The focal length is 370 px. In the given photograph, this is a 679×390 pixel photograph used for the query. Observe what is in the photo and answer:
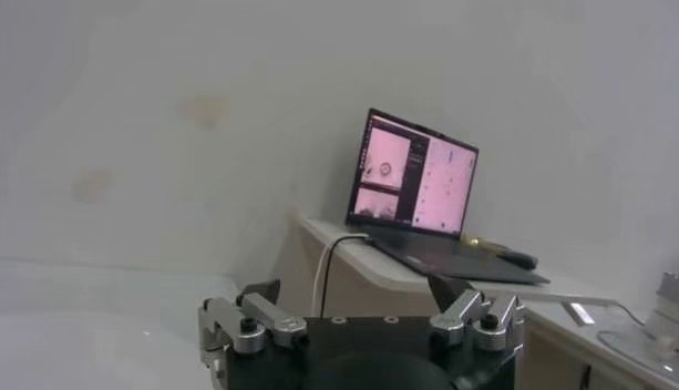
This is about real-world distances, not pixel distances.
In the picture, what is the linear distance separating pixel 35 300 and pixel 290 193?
1.516 feet

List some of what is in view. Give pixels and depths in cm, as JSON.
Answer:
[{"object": "open laptop", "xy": [418, 187], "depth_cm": 86.7}]

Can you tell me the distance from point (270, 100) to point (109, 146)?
1.007 ft

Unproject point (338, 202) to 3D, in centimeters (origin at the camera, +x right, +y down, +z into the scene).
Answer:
(-0.3, 1.7, 86.6)

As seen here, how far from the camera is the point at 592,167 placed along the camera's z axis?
125.2cm

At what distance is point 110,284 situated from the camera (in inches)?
23.68

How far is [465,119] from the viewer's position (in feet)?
3.245

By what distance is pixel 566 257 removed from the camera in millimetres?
1280

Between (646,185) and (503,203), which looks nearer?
(503,203)

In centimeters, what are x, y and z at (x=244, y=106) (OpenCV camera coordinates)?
(-19.0, -17.5, 73.4)

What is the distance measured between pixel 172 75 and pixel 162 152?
0.140m

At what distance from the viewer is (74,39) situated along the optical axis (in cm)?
59.6

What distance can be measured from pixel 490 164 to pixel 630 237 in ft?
2.868

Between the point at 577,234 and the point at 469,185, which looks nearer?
the point at 469,185

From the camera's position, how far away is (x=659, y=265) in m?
1.622

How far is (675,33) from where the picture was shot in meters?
1.320

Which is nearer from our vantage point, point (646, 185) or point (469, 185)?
point (469, 185)

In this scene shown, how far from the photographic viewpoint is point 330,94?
0.813 metres
